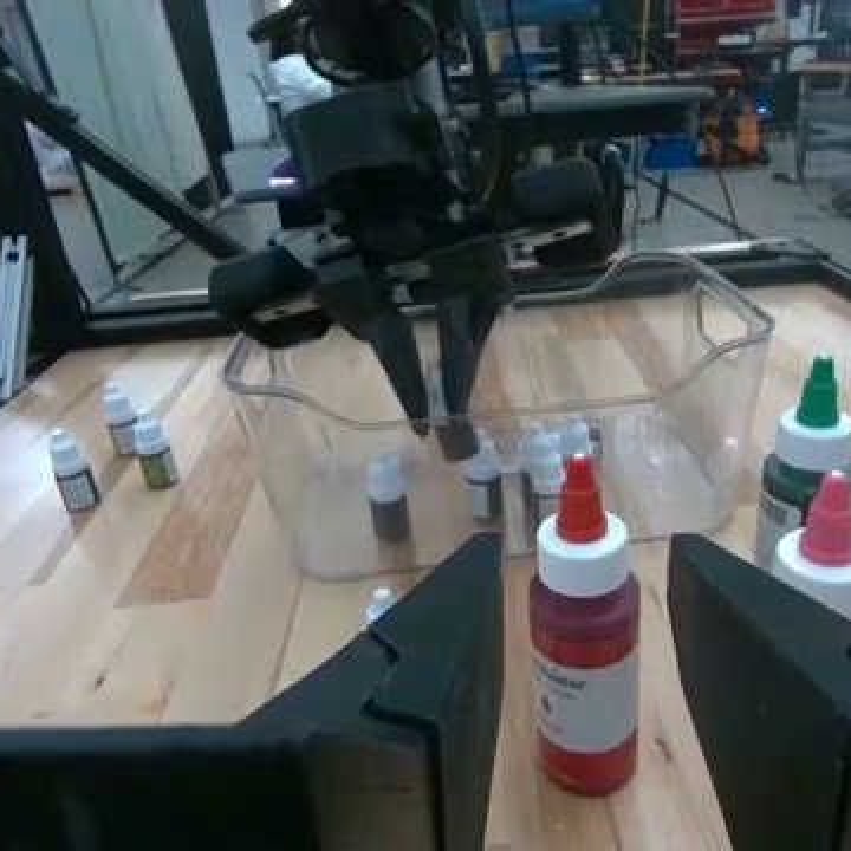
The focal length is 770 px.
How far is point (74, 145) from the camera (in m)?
0.654
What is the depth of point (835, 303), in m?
0.689
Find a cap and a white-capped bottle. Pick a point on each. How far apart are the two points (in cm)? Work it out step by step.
Cap: pixel (582, 507), depth ≈ 22.2 cm
White-capped bottle: pixel (72, 469), depth ≈ 44.2 cm
Gap across the image ≈ 27.6 cm
Depth gap = 44.2 - 22.2 = 22.0 cm
Distance = sqrt(gap across the image^2 + depth gap^2) = sqrt(27.6^2 + 22.0^2) = 35.3 cm
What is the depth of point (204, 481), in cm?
46.8
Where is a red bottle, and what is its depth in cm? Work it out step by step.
Location: (587, 594)
Edge pixels: (530, 624), (639, 624)
Span in pixels = 639 - 530 = 109 px
Real span ≈ 3.3 cm
Distance from the camera = focal length * real span / span in pixels = 770 * 3.3 / 109 = 23.3 cm
